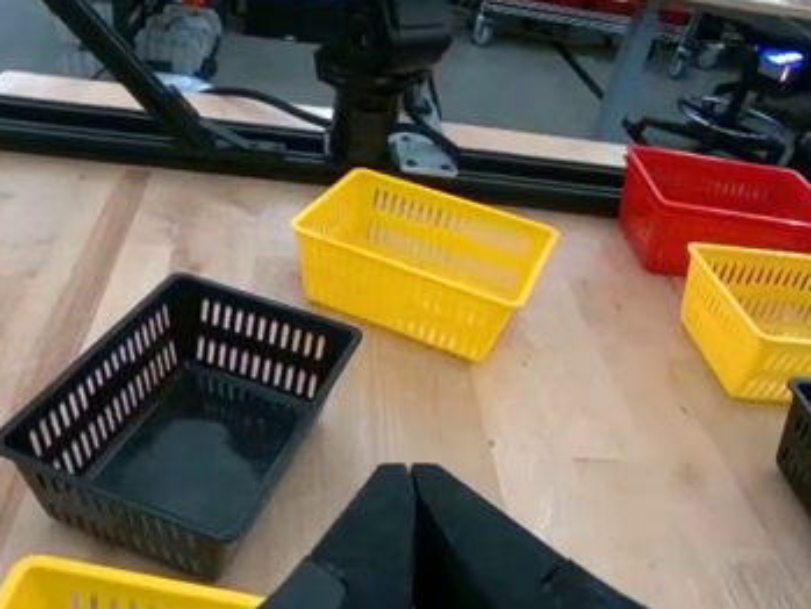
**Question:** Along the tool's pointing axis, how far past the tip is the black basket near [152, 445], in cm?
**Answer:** The approach-axis offset between the TCP and the black basket near [152, 445] is 24.4 cm.

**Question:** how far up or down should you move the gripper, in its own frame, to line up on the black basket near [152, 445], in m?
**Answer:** The gripper's vertical error to the black basket near [152, 445], expressed in its own frame, is 0.115 m down.

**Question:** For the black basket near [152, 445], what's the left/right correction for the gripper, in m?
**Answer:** I need to move sideways to line up with the black basket near [152, 445], and the move is 0.103 m left.

